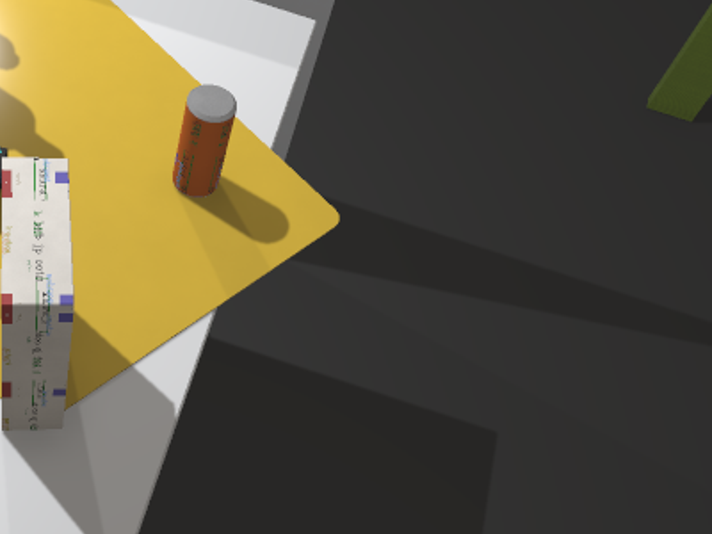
How far off is the can near (203, 139) from whoever took this picture in cm?
roughly 118 centimeters

Report the depth value at the surface at (182, 323). Give it in cm.
roughly 117 centimeters

Which of the surface at (40, 18) or the surface at (271, 371) is the shorter distance from the camera?
the surface at (40, 18)

What's the depth of the surface at (15, 228) in this frame in cm?
roughly 92 centimeters

does the camera sit more than 100 centimeters from the surface at (415, 444)
Write 1 for yes and 0 for no.
1

I need to know which is nearer the camera, the surface at (38, 193) or the surface at (493, 121).
the surface at (38, 193)

Quick check: how far is the surface at (271, 371) from the can near (203, 139) in cm?
roughly 97 centimeters

